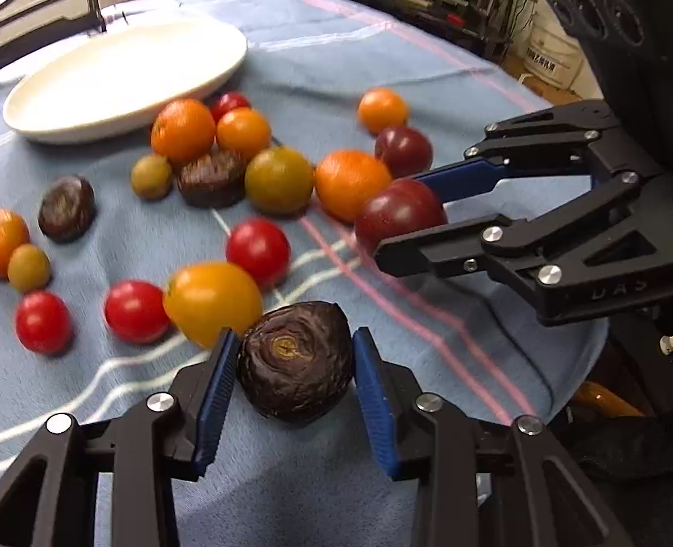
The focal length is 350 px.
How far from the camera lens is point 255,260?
0.147 metres

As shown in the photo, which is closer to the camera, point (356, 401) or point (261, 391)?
point (261, 391)

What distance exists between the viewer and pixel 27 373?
11.1 cm

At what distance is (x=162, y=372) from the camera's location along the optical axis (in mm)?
129

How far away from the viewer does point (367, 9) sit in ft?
1.531

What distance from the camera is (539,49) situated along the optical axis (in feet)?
3.088

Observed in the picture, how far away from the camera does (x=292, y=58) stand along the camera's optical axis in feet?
1.079

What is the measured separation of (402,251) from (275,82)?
8.68 inches

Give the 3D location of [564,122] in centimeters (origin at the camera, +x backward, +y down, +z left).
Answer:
(-13.2, -7.0, -11.5)

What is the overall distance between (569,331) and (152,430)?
19.7cm

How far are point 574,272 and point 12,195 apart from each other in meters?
0.321

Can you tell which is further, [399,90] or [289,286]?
[399,90]

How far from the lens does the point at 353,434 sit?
0.403 ft

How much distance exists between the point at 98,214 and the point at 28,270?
0.058 metres

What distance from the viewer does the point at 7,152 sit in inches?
7.51

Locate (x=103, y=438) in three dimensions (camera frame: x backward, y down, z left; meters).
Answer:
(-0.063, 0.042, 0.055)

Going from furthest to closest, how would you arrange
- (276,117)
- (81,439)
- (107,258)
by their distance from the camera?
(276,117) > (107,258) > (81,439)
